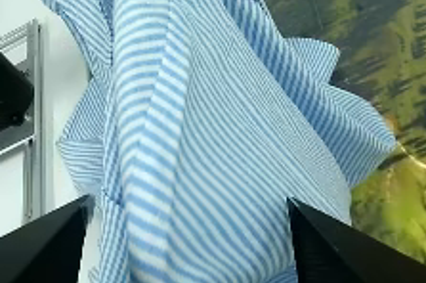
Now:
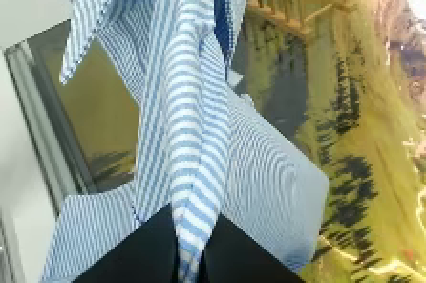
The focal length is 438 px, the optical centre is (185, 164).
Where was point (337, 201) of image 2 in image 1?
[424, 102]
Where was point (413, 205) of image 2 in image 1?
out of view
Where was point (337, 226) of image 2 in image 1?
[419, 131]
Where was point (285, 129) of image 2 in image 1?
[373, 14]
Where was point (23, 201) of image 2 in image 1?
[65, 90]
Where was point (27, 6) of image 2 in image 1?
out of view
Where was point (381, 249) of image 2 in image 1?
out of view
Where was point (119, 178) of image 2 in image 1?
hidden
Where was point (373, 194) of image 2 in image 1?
out of view
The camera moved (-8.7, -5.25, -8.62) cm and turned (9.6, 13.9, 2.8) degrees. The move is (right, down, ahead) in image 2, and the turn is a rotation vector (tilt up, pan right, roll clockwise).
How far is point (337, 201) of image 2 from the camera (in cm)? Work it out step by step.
Same point in image 1: (424, 102)
Lens distortion: small
With the camera's turn undone = (424, 102) rotated by (-9.6, -13.9, -2.8) degrees = (297, 170)
Disparity in x = 297 − 337 = -40 px
Pixels from centre = 297 − 185 = 112 px
Depth = (focal length × move right − pixels from centre × move ahead) / disparity = (438 × (-8.7) − 112 × (-8.62)) / (-40) = (-3810.6 − (-965.44)) / (-40) = -2845.16 / (-40) = 71.1 cm
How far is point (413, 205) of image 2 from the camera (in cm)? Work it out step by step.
Same point in image 1: out of view, so can't triangulate
Estimated depth ≈ 67.1 cm
